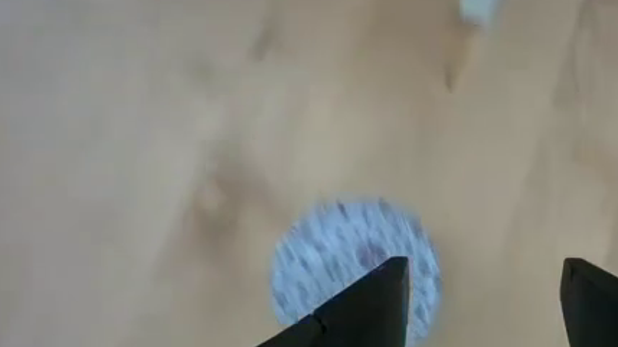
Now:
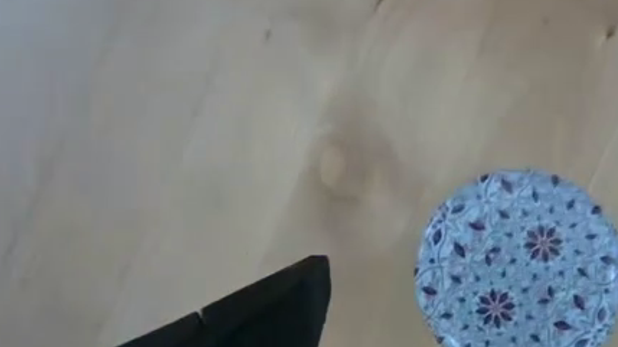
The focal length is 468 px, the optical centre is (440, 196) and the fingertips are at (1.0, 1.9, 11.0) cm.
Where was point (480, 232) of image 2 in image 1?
[322, 251]
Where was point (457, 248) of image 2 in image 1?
[303, 264]
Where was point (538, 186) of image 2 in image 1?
[369, 213]
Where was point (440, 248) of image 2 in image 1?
[289, 263]
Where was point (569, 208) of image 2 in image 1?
[395, 231]
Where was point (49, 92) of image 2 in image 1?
out of view
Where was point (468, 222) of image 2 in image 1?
[313, 243]
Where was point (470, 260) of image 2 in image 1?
[314, 274]
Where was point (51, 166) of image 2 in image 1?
out of view
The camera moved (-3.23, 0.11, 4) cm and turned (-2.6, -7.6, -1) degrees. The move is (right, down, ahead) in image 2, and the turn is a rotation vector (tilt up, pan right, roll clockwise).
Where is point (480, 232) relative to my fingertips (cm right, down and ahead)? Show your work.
In image 1: (322, 251)
Lens distortion: small
Corrected for the turn = (322, 251) rotated by (2.6, 7.6, 1) degrees = (386, 227)
Disparity in x = 386 − 480 = -94 px
Pixels from centre = 386 − 440 = -54 px
Depth = (focal length × move right − pixels from centre × move ahead) / disparity = (468 × (-3.23) − (-54) × 4) / (-94) = (-1511.64 − (-216)) / (-94) = -1295.64 / (-94) = 13.8 cm
Right of the camera = (x − centre x) × depth / focal length = (480 − 440) × 13.8 / 468 = 1.2 cm
Down from the camera = (y − centre y) × depth / focal length = (232 − 196) × 13.8 / 468 = 1.1 cm
Offset = (right, down, depth) − fingertips = (1.2, 1.1, 13.8) − (1.0, 1.9, 11.0) = (0.2, -0.8, 2.8) cm
Between the fingers? no
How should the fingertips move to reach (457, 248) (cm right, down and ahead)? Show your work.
In image 1: (303, 264)
Lens distortion: small
Corrected for the turn = (303, 264) rotated by (2.6, 7.6, 1) degrees = (368, 239)
Disparity in x = 368 − 457 = -89 px
Pixels from centre = 368 − 440 = -72 px
Depth = (focal length × move right − pixels from centre × move ahead) / disparity = (468 × (-3.23) − (-72) × 4) / (-89) = (-1511.64 − (-288)) / (-89) = -1223.64 / (-89) = 13.7 cm
Right of the camera = (x − centre x) × depth / focal length = (457 − 440) × 13.7 / 468 = 0.5 cm
Down from the camera = (y − centre y) × depth / focal length = (248 − 196) × 13.7 / 468 = 1.5 cm
Offset = (right, down, depth) − fingertips = (0.5, 1.5, 13.7) − (1.0, 1.9, 11.0) = (-0.5, -0.4, 2.7) cm
Between the fingers? no
